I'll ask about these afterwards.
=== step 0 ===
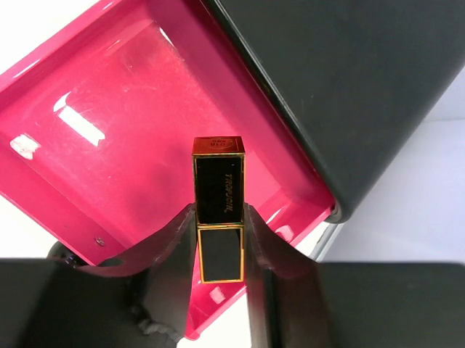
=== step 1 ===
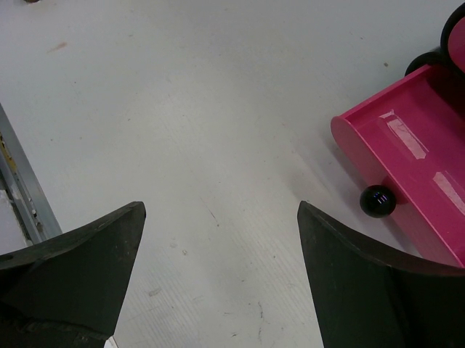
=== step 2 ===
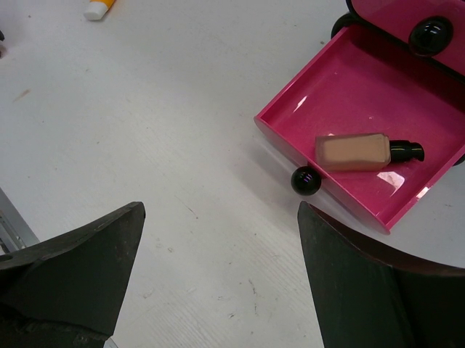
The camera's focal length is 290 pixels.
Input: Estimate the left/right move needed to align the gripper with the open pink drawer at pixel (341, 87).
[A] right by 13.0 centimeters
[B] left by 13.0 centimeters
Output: [A]
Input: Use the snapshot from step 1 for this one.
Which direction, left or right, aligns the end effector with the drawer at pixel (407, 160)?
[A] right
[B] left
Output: [A]
